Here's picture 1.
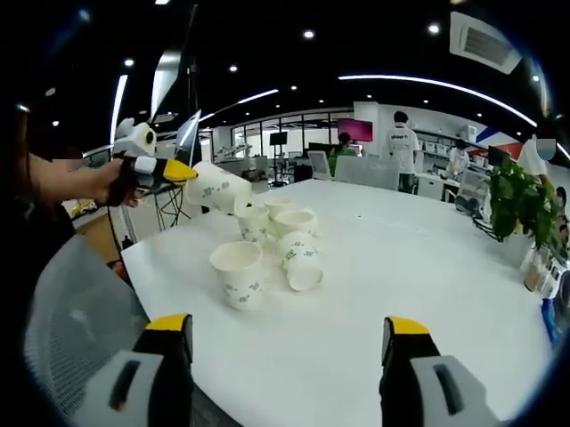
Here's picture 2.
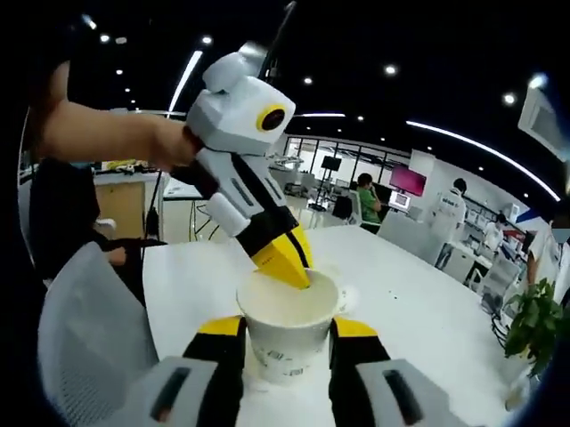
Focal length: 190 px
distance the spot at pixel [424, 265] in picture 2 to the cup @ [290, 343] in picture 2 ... 1050 millimeters
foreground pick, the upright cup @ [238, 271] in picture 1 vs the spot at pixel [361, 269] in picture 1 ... the upright cup @ [238, 271] in picture 1
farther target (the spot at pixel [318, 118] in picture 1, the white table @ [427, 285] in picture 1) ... the spot at pixel [318, 118] in picture 1
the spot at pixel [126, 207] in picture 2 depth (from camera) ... 1239 millimeters
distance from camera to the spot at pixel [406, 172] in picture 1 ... 1886 millimeters
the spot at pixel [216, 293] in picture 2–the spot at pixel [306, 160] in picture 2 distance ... 5657 millimeters
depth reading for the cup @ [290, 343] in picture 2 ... 82 millimeters
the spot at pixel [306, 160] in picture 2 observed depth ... 5517 millimeters
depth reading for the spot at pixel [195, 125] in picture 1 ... 534 millimeters
